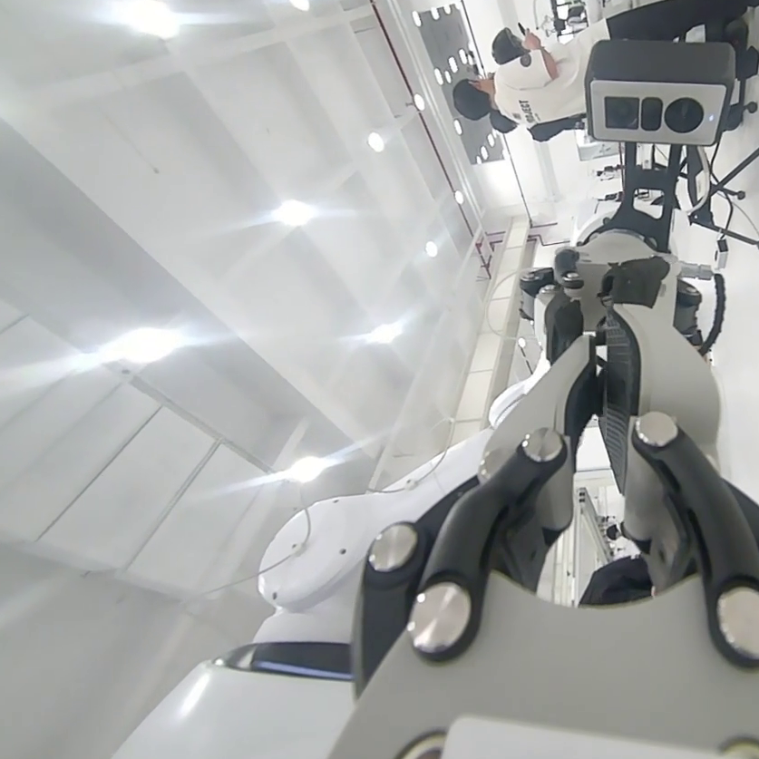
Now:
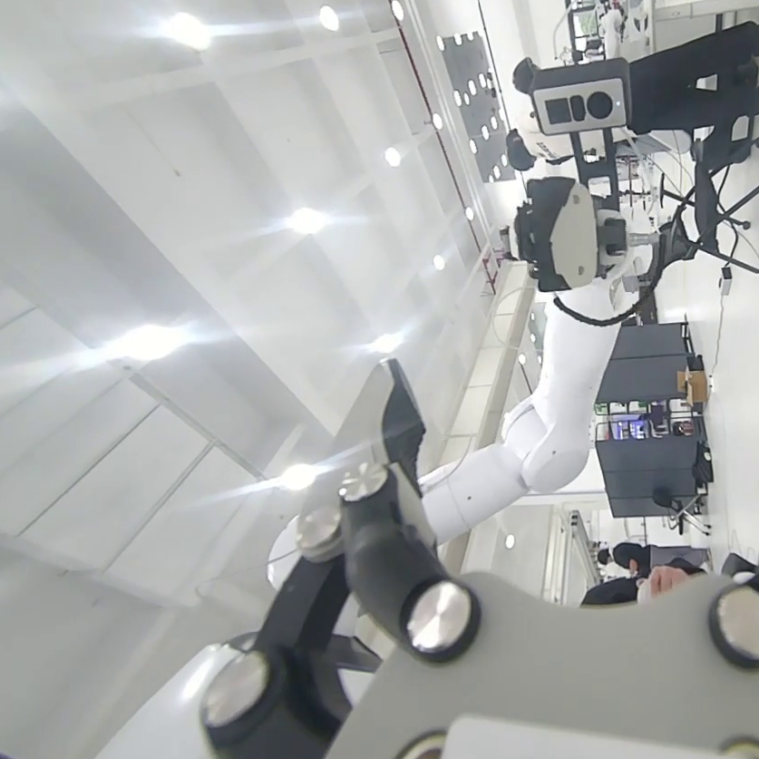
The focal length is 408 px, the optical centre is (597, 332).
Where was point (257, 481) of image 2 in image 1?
[267, 474]
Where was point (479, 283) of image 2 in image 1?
[473, 268]
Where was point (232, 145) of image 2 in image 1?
[209, 138]
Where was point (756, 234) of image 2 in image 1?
[752, 204]
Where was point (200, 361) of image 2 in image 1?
[199, 361]
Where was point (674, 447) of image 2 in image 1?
hidden
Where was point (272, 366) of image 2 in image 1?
[271, 363]
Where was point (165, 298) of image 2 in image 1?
[157, 300]
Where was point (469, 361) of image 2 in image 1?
[469, 347]
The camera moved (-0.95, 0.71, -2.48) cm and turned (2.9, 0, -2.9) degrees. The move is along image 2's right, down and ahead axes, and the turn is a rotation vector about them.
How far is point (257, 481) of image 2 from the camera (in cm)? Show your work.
Match in image 1: (267, 474)
Lens distortion: small
Without the rotation = (267, 474) rotated by (-2.9, 0, 2.9) degrees = (254, 480)
Disparity in x = 254 - 257 = -3 px, too small to triangulate
Depth by eye ≈ 366.1 cm
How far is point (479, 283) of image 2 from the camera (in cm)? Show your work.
Match in image 1: (473, 268)
Lens distortion: small
Without the rotation = (473, 268) rotated by (-2.9, 0, 2.9) degrees = (477, 283)
Disparity in x = 477 - 479 = -2 px, too small to triangulate
Depth by eye ≈ 634.3 cm
